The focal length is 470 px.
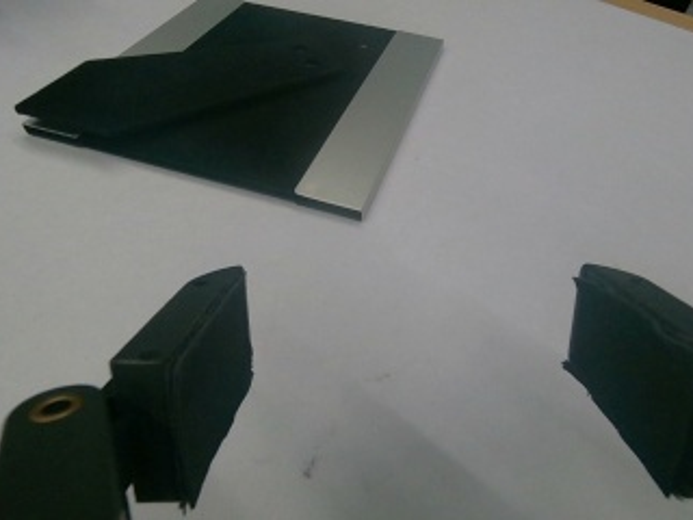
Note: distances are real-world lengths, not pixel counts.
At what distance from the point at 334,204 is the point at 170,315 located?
11.6 centimetres

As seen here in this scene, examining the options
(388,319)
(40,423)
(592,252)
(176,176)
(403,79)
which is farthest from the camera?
(403,79)

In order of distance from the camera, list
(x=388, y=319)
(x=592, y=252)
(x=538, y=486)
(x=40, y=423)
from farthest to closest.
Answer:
(x=592, y=252) > (x=388, y=319) > (x=538, y=486) > (x=40, y=423)

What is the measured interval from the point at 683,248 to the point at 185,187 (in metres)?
0.20

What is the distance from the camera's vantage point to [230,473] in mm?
126

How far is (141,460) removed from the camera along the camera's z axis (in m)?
0.07

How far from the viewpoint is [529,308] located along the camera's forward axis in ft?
0.53

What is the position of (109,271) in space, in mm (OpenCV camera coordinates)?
(-82, 4, 168)

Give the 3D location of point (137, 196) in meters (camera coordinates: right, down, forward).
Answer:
(-0.083, -0.026, 0.192)

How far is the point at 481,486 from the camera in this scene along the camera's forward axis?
12.5 centimetres

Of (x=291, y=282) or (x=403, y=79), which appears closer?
(x=291, y=282)

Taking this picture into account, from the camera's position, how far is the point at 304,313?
159mm

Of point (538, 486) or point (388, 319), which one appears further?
point (388, 319)

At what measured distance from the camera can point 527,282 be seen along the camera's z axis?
0.17 meters

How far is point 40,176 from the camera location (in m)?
0.20

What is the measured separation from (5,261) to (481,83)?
0.774ft

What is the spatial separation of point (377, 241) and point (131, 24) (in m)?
0.22

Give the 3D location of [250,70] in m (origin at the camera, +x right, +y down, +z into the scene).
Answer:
(-0.049, -0.097, 0.243)

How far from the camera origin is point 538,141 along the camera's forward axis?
0.738ft

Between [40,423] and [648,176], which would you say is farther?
[648,176]

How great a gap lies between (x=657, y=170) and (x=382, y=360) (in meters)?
0.17

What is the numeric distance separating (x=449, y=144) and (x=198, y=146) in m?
0.11

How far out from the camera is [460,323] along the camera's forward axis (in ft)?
0.52
